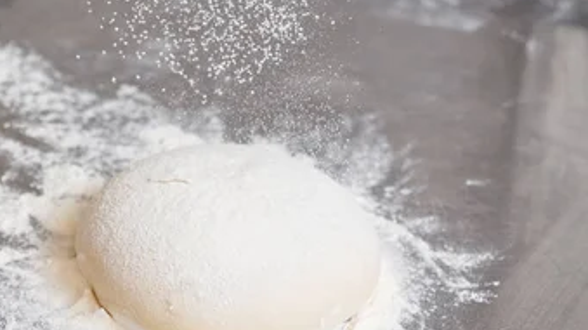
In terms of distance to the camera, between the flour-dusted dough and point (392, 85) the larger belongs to point (392, 85).
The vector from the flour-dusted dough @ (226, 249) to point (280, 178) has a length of 61 mm.
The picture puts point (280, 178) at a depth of 1064 mm.
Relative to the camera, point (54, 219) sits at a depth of 1116 mm.
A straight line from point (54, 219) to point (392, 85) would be 253 mm long.
